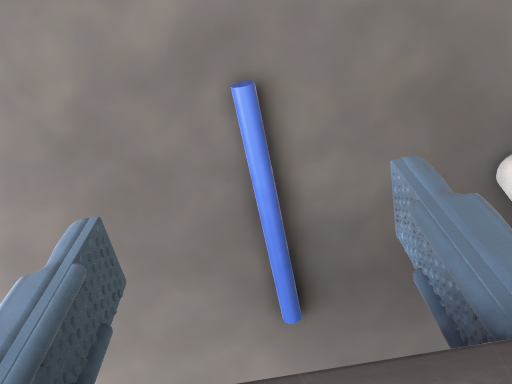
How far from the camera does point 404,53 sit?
224 mm

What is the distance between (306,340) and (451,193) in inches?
8.39

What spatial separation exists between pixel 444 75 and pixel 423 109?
1.9cm

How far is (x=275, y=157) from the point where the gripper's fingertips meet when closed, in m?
0.10

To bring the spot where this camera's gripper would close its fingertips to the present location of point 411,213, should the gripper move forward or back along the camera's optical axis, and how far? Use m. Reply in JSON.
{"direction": "back", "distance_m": 0.035}

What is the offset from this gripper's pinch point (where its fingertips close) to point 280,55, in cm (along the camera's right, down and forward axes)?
(1.4, -7.8, 7.0)

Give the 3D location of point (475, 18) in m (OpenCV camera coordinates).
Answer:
(0.105, -0.083, 0.218)

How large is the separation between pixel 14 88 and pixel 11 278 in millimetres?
119

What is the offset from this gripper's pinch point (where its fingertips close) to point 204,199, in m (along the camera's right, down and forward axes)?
(-0.027, -0.007, 0.104)

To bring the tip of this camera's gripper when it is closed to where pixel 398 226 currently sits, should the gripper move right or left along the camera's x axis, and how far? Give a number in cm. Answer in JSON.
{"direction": "right", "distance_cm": 4.8}

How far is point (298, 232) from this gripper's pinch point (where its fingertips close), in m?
0.12

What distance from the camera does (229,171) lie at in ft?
0.82

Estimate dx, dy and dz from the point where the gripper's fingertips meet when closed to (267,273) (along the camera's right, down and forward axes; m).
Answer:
(0.009, 0.039, 0.127)

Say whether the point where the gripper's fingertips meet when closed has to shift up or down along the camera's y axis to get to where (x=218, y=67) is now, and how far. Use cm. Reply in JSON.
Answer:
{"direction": "up", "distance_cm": 7.2}

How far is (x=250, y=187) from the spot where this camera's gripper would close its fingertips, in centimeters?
10.2

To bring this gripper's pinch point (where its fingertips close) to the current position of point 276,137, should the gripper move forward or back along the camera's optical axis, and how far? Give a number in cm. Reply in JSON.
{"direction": "forward", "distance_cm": 8.9}

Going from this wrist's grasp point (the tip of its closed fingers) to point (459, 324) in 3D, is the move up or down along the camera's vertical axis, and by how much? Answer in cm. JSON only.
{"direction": "down", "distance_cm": 2.0}

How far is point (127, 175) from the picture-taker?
0.25 m

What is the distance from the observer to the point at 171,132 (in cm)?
24.0

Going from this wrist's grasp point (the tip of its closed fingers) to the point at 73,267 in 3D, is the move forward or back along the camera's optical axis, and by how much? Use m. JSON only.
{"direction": "back", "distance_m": 0.029}
